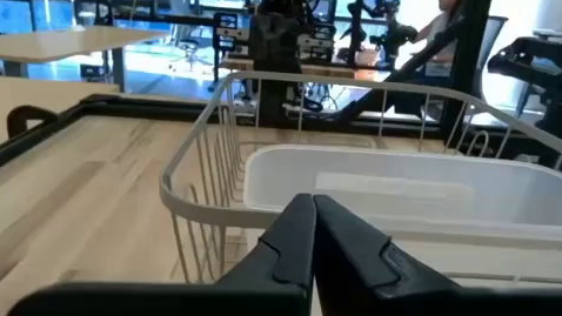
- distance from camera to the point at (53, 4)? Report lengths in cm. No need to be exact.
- 341 cm
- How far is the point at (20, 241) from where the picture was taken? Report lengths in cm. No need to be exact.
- 34 cm
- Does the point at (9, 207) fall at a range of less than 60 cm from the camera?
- yes
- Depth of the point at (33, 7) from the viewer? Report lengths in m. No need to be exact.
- 3.41 m
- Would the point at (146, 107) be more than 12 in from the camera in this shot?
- yes
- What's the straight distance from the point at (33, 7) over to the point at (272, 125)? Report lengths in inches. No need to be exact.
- 150 in
